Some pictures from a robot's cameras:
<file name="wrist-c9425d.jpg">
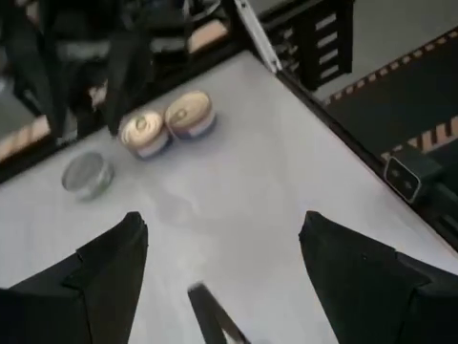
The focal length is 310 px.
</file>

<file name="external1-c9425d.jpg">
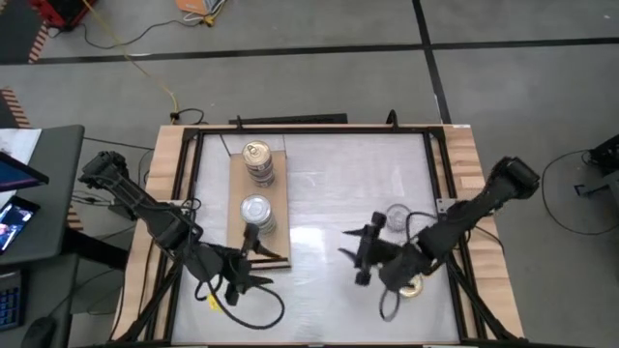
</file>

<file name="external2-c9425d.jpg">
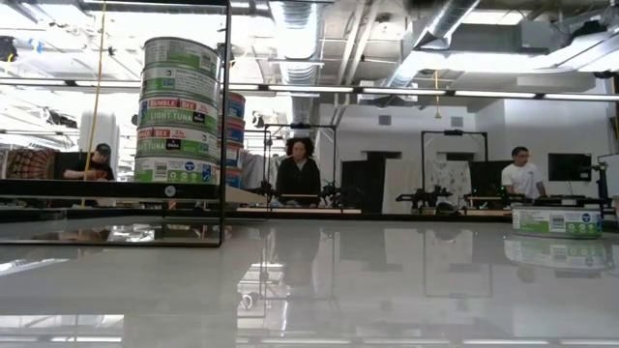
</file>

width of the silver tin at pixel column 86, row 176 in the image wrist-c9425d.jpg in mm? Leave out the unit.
77
